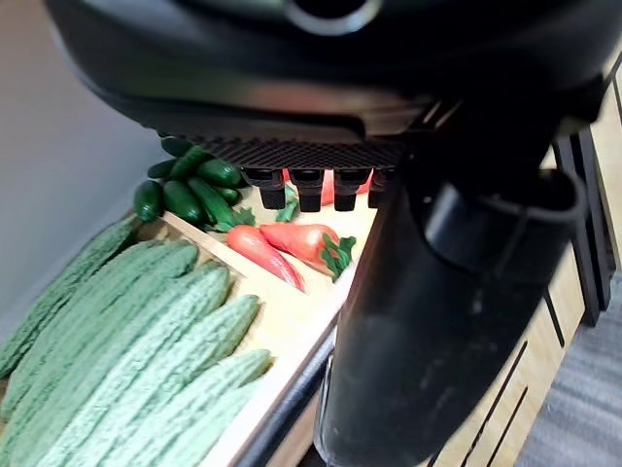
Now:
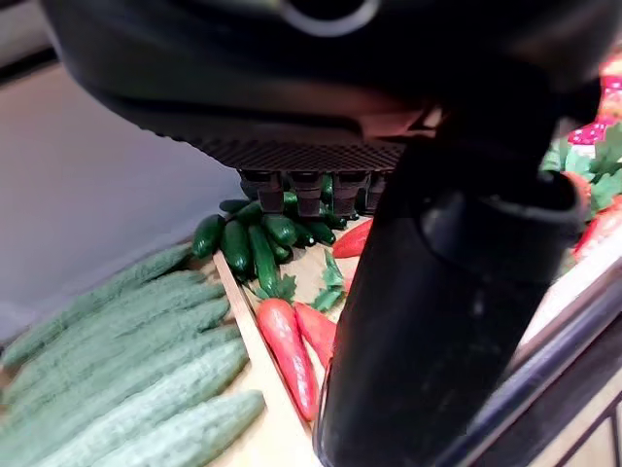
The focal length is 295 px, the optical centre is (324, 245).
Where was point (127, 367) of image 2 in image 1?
[121, 328]
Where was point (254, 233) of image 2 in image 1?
[195, 185]
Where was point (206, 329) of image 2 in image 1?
[183, 274]
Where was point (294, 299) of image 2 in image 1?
[256, 223]
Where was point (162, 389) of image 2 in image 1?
[163, 324]
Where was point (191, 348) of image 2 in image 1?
[177, 290]
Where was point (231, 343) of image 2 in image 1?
[213, 273]
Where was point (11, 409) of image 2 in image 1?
[19, 408]
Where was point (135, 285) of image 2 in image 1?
[93, 271]
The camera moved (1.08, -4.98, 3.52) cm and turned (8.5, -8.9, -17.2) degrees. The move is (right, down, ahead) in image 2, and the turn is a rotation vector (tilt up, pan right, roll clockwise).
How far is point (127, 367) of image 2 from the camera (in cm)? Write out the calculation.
Same point in image 1: (121, 328)
Lens distortion: small
With the camera's turn undone = (121, 328) rotated by (-8.5, 8.9, 17.2) degrees = (156, 312)
Parallax in y = 312 - 367 = -55 px
Pixels from centre = 312 - 245 = 67 px
Depth = (focal length × move down - pixels from centre × move ahead) / parallax = (295 × (-4.98) - 67 × 3.52) / (-55) = (-1469.1 - 235.84) / (-55) = -1704.94 / (-55) = 31.0 cm
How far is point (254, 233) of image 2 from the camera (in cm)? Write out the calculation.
Same point in image 1: (195, 185)
Lens distortion: small
With the camera's turn undone = (195, 185) rotated by (-8.5, 8.9, 17.2) degrees = (264, 205)
Parallax in y = 205 - 233 = -28 px
Pixels from centre = 205 - 245 = -40 px
Depth = (focal length × move down - pixels from centre × move ahead) / parallax = (295 × (-4.98) - (-40) × 3.52) / (-28) = (-1469.1 - (-140.8)) / (-28) = -1328.3 / (-28) = 47.4 cm
